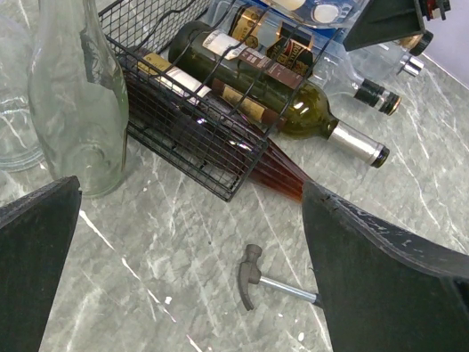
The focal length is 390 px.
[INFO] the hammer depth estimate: 40.1 cm
